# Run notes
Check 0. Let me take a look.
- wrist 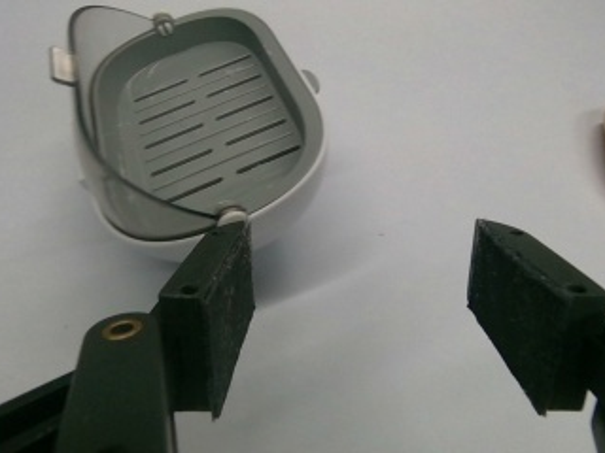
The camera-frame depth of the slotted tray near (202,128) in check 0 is 17.3 cm.
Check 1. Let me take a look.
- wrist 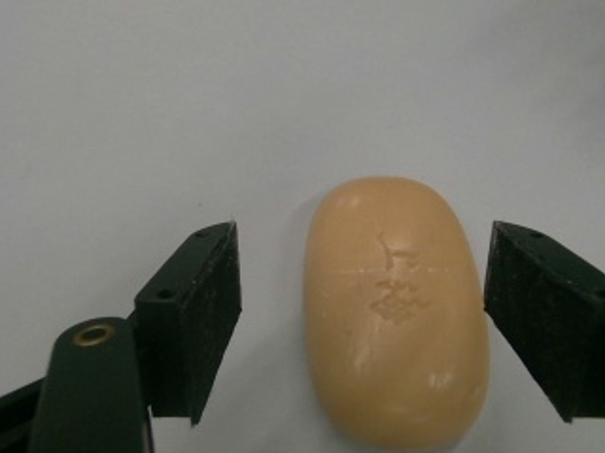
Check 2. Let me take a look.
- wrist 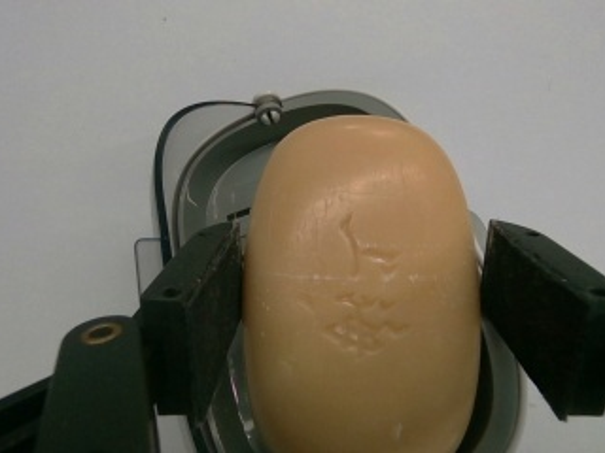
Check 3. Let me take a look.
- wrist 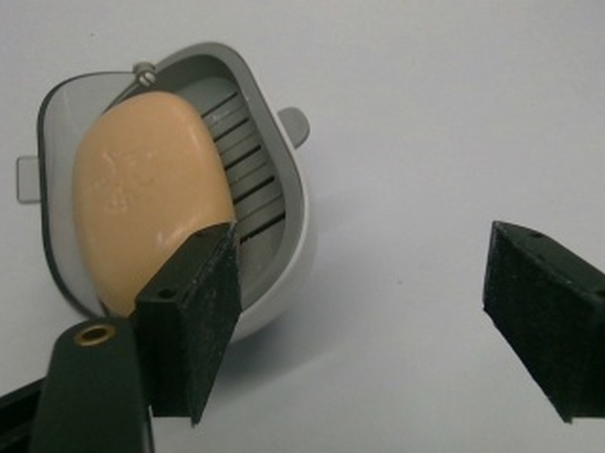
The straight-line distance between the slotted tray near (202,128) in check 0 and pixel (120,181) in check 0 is 4.1 cm.
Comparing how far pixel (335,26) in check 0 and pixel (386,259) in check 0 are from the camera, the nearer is pixel (386,259) in check 0.
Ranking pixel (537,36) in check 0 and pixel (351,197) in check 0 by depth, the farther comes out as pixel (537,36) in check 0.
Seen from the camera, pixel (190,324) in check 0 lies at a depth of 7.0 cm.
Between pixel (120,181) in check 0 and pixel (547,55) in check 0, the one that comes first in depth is pixel (120,181) in check 0.
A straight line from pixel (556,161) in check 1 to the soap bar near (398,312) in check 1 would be 11.4 cm long.
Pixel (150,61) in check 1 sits 21.8 cm from the camera.
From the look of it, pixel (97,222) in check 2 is 17.3 cm from the camera.
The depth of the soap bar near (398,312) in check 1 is 12.0 cm.
